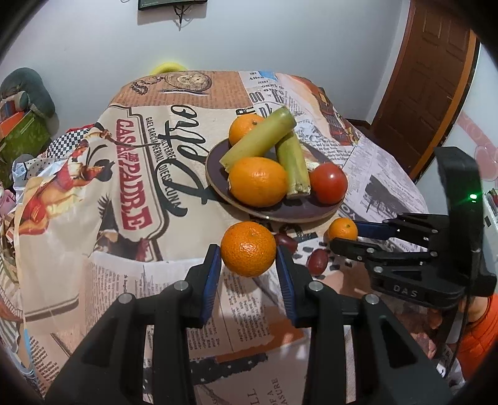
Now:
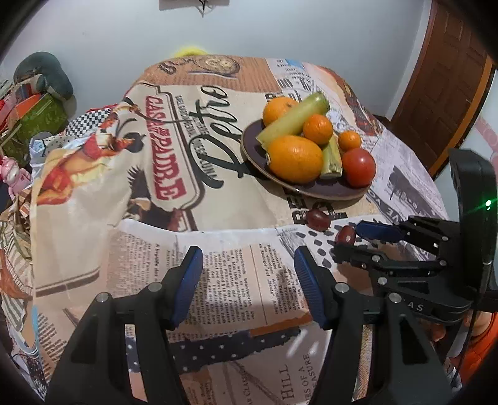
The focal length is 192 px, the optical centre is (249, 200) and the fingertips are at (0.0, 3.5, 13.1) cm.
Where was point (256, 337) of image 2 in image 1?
[222, 363]
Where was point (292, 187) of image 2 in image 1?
[255, 213]
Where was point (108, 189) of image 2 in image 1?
[80, 220]
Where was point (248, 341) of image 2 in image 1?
[215, 367]
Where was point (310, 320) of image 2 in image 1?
[276, 346]
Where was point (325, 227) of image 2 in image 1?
[292, 251]
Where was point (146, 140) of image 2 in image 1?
[115, 168]
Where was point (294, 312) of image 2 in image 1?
[259, 339]
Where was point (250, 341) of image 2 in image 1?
[217, 367]
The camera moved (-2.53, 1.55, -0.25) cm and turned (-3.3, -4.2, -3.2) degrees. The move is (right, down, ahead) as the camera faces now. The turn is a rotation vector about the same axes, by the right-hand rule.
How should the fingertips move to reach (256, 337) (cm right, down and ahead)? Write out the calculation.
Match in image 1: (222, 363)
Lens distortion: too large to triangulate
Depth by eye ≈ 12.2 cm
Right of the camera ≈ 0.6 cm
Down from the camera ≈ 10.6 cm
Offset = (right, down, depth) - fingertips = (0.6, 10.6, 12.2) - (0.0, 3.5, 13.1) = (0.6, 7.1, -0.9) cm
Between the fingers? no
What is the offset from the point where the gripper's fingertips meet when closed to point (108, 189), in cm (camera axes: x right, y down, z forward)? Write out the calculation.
Match in image 1: (80, 220)
Lens distortion: too large to triangulate
Depth by eye ≈ 17.6 cm
Right of the camera ≈ -16.2 cm
Down from the camera ≈ -1.3 cm
Offset = (right, down, depth) - fingertips = (-16.2, -1.3, 17.6) - (0.0, 3.5, 13.1) = (-16.2, -4.8, 4.5) cm
Between the fingers? no
